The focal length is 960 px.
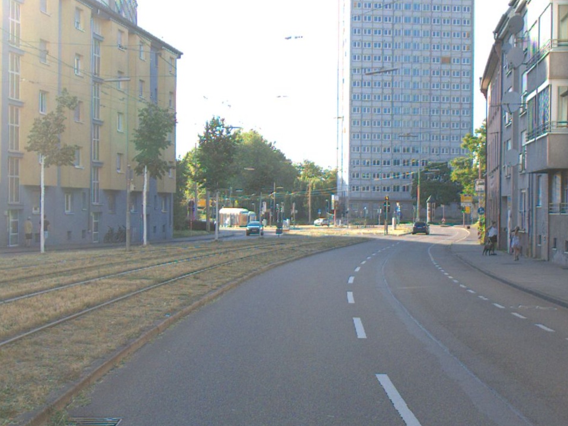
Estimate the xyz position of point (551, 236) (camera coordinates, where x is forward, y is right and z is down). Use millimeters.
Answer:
(38505, 10762, 910)

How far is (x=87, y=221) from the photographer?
2515 inches

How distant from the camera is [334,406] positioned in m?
7.84

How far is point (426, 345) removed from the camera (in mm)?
11894

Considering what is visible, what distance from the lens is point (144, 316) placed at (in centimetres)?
1354

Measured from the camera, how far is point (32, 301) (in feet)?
48.2

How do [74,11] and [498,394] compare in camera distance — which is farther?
[74,11]

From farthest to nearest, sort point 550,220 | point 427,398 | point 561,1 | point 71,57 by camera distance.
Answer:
point 71,57
point 550,220
point 561,1
point 427,398

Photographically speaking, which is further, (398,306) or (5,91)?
(5,91)

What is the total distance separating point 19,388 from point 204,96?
28.1 m

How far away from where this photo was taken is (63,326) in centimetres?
1181

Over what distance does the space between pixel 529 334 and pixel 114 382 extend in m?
6.86

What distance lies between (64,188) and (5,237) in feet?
27.5

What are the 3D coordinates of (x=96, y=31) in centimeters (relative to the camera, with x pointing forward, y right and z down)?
(6603, -1289, -1196)

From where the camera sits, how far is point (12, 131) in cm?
5352

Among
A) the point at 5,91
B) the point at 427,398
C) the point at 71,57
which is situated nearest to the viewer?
the point at 427,398

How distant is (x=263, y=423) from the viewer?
7.12 metres

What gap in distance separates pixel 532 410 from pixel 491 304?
11.0 meters

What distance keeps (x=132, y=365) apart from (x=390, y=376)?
2625 millimetres

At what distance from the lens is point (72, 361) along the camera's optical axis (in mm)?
9370

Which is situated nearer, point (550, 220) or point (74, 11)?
point (550, 220)

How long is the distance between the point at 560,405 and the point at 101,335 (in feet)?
17.7

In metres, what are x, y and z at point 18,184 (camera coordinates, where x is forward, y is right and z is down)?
(54.19, -15.06, -1.53)
